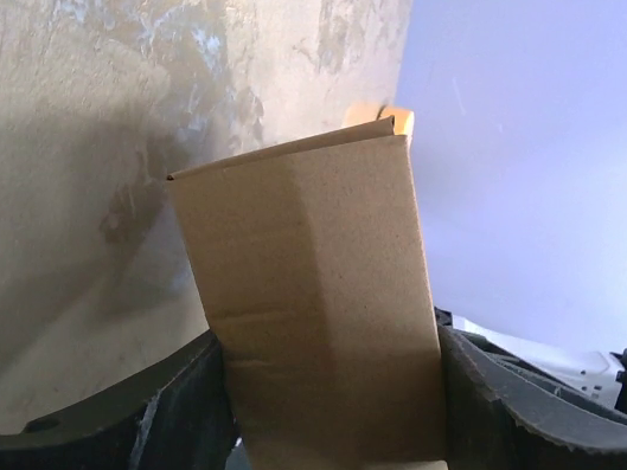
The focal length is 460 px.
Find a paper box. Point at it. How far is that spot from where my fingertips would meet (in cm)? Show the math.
Where the fingertips would meet: pixel (338, 328), depth ≈ 14.8 cm
Paper box: pixel (302, 230), depth ≈ 10.6 cm
Ahead = object depth - fingertip depth = 10.6 - 14.8 = -4.2 cm
Right of the fingertips ≈ -0.6 cm
Down from the fingertips ≈ -2.9 cm
Straight-line distance = √(ahead² + right² + down²) = √((-4.2)² + (-0.6)² + (-2.9)²) = 5.1 cm
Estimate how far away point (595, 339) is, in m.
0.832
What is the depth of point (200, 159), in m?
0.204
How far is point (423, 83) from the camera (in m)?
0.713
